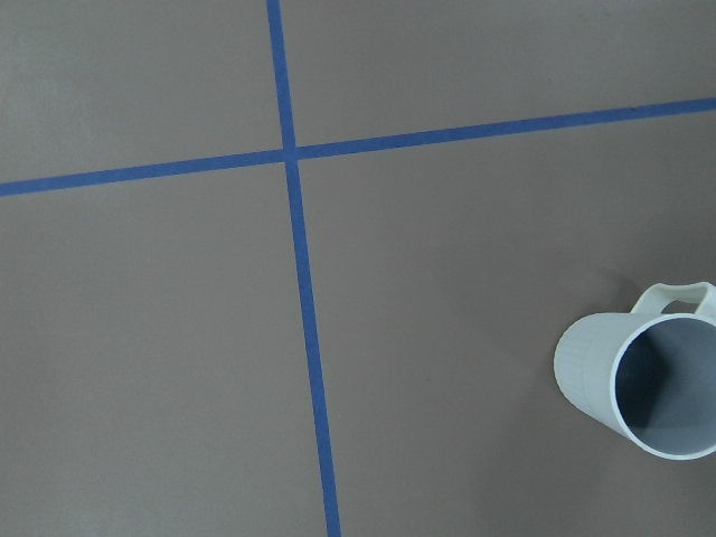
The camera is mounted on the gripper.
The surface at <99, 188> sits 39.7 cm from the camera.
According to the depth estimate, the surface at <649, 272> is 39.2 cm from the camera.
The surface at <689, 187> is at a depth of 39.5 cm.
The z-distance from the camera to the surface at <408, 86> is 39.9 cm.
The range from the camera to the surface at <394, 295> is 39.2 cm.
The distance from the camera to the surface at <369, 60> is 40.0 cm.
